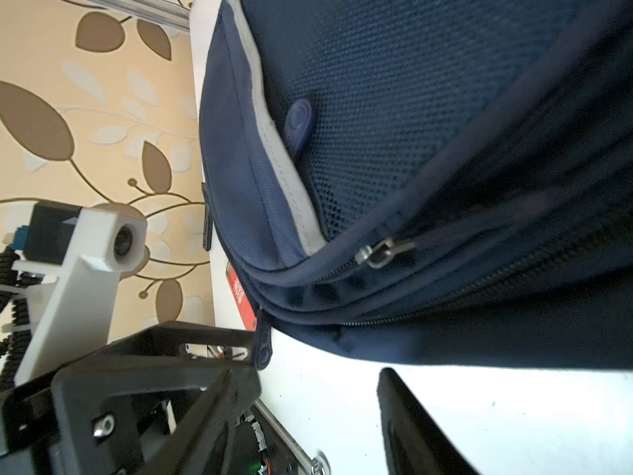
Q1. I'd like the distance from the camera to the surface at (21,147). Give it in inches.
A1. about 18.2 inches

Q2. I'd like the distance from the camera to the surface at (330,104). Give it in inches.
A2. about 3.9 inches

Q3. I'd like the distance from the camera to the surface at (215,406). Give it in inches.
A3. about 3.1 inches

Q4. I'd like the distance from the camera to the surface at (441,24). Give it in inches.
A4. about 2.6 inches

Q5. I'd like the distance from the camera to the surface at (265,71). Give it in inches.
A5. about 5.5 inches

